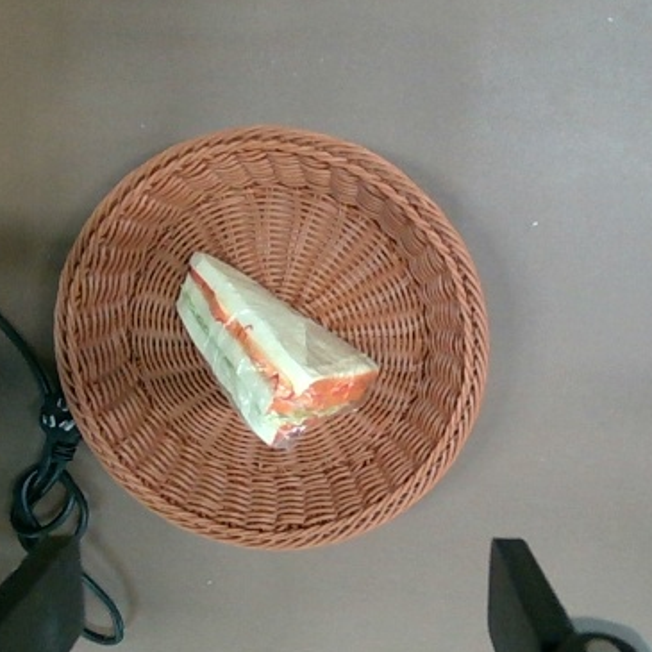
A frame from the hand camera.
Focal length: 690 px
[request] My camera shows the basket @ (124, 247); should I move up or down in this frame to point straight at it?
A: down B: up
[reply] B
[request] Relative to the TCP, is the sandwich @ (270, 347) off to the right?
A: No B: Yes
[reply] A
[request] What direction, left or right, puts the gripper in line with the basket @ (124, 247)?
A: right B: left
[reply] B
